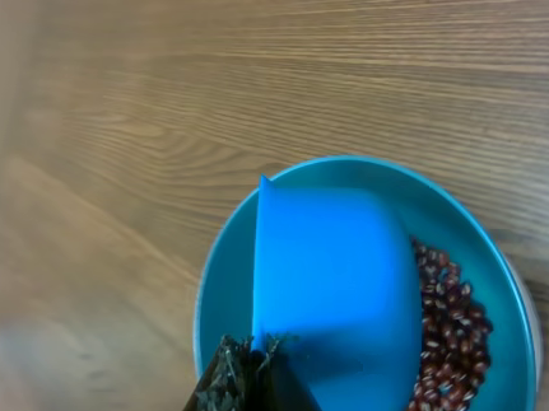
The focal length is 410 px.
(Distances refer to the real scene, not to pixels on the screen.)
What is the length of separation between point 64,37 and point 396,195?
28.02 inches

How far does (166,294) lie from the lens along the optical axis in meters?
0.41

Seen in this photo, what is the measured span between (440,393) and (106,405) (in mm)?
380

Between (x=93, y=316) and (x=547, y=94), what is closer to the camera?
(x=547, y=94)

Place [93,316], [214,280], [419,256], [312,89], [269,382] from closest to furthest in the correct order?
[269,382], [419,256], [214,280], [312,89], [93,316]

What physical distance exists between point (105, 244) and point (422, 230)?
0.40m

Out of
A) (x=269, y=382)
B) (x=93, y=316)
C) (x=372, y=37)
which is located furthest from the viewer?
(x=93, y=316)

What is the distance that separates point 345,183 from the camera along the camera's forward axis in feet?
0.72

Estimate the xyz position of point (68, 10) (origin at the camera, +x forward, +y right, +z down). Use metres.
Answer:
(0.716, -0.363, -0.343)

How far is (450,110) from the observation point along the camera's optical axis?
0.28 metres

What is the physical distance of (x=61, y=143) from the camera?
2.072 feet

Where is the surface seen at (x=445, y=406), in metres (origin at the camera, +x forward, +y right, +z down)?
(0.201, 0.083, 0.098)

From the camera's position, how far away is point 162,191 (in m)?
0.45

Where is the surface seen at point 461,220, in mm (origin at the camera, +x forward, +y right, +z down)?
(169, 76, 6)

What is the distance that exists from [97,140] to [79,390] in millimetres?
320

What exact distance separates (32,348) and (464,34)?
0.64m

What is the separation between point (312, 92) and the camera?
349mm

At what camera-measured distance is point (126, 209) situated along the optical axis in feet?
1.59

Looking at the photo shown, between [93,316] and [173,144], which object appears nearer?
[173,144]

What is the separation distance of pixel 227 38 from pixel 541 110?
11.90 inches

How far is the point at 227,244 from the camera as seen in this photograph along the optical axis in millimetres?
239

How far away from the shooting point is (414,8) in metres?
0.31
